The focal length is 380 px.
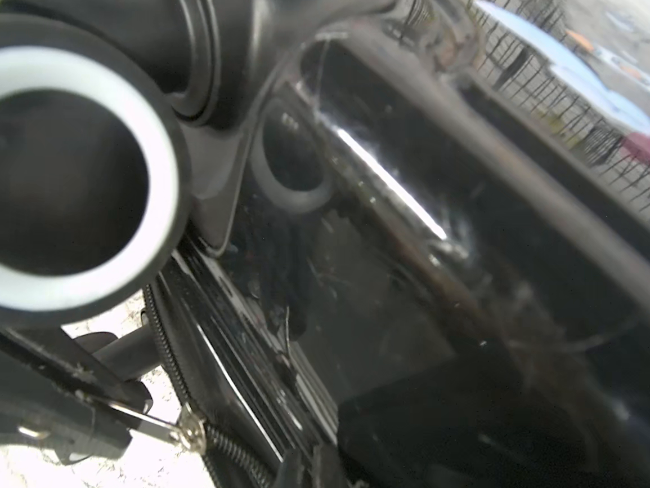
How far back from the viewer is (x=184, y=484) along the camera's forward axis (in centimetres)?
31.1

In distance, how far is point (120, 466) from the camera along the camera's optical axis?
31.1 centimetres

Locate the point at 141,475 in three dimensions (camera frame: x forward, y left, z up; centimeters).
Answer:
(31.0, 15.9, -18.7)

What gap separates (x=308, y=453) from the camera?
99 millimetres

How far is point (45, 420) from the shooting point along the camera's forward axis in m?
0.099

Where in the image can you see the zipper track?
(237, 453)

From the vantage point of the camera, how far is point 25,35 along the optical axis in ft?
0.195

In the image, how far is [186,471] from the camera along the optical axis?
1.034ft

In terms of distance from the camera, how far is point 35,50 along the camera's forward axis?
0.199 feet

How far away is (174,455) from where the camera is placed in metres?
0.320
